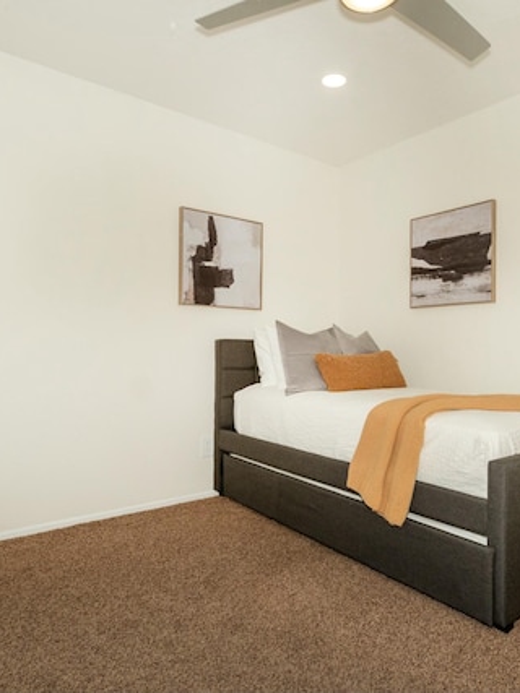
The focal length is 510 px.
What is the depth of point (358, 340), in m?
3.542
